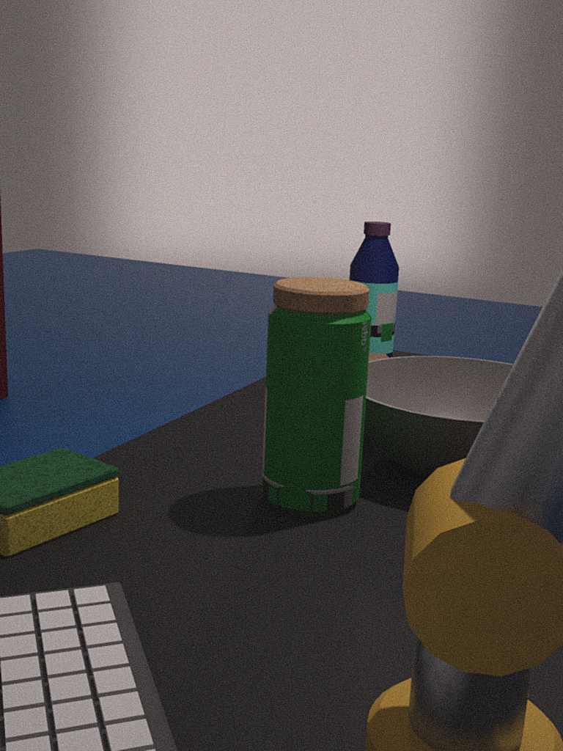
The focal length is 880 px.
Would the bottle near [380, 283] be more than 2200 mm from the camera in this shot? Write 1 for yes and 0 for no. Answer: 0
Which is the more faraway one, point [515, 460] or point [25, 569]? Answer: point [25, 569]
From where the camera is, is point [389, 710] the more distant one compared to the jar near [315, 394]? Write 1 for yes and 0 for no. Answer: 0
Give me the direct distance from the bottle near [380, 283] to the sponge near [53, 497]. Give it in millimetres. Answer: ~539 mm
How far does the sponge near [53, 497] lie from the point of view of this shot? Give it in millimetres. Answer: ~539 mm
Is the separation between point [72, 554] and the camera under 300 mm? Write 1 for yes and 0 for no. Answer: 0
